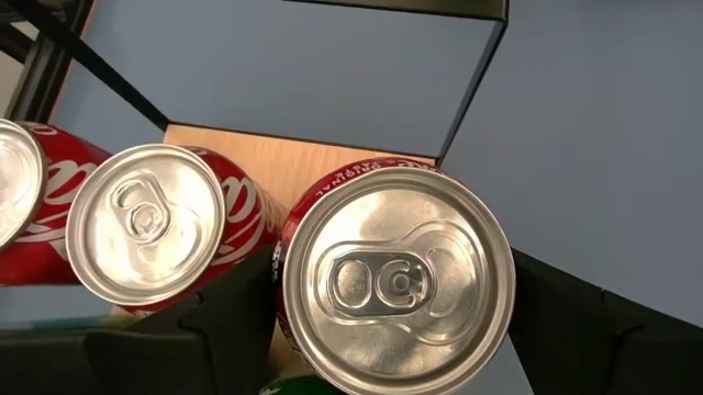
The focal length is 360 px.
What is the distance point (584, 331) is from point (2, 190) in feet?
0.59

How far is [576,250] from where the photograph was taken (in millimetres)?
279

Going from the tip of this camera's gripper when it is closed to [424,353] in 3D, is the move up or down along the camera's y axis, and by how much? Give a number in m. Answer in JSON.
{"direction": "down", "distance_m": 0.021}

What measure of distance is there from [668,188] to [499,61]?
0.18 meters

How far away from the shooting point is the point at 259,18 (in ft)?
1.12

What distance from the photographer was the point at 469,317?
0.308ft

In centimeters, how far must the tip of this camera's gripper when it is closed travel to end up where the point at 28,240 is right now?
12.5

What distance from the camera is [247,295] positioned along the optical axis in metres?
0.08

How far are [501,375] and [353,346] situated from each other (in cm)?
21.5

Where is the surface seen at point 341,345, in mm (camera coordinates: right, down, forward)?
(-4, 38, 92)

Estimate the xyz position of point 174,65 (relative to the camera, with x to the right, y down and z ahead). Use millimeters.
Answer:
(-168, -126, 327)

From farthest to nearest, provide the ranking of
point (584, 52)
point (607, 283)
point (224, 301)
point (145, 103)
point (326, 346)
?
point (584, 52) > point (607, 283) > point (145, 103) > point (326, 346) > point (224, 301)

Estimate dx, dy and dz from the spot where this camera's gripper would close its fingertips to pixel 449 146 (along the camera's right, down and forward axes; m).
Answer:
(0.071, -0.065, 0.195)

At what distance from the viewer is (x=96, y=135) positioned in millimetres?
308

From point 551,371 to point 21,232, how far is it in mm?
165

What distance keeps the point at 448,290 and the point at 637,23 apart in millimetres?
392

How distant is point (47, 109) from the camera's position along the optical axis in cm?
30.2

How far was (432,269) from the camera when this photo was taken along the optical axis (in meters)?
0.10

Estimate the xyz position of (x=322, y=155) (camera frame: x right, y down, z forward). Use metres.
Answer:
(-0.023, -0.032, 0.253)

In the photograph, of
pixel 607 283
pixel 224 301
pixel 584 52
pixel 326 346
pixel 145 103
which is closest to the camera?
pixel 224 301

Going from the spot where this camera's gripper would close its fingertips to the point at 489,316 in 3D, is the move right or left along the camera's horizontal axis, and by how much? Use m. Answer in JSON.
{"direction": "right", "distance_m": 0.025}

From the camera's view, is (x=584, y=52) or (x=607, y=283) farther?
(x=584, y=52)

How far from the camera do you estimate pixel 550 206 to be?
0.950ft

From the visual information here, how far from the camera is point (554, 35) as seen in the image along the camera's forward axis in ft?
1.09

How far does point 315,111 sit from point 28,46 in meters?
0.29

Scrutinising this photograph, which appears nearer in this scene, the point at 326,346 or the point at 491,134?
the point at 326,346
